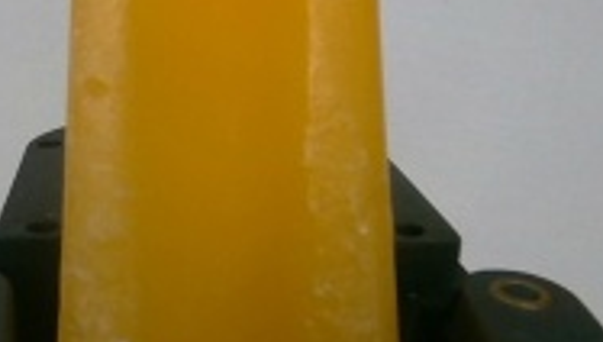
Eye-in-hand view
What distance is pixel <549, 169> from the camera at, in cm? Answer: 24.3 cm
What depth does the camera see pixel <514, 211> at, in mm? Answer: 235 mm
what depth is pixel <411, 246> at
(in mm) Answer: 87 mm
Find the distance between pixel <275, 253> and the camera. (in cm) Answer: 7.4 cm
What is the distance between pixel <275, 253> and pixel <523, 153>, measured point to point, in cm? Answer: 18.3 cm
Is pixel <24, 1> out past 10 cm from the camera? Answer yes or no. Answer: yes
